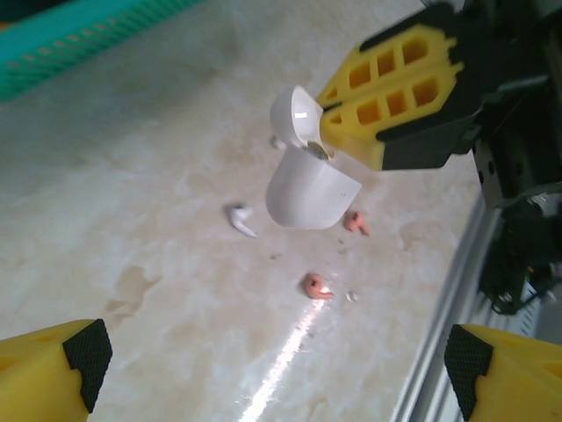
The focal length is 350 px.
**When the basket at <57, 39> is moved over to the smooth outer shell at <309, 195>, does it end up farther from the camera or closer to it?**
Closer.

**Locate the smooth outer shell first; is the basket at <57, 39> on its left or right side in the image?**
Left.

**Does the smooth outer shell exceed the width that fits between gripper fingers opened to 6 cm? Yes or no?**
No.

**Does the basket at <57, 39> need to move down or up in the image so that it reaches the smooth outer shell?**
Down.

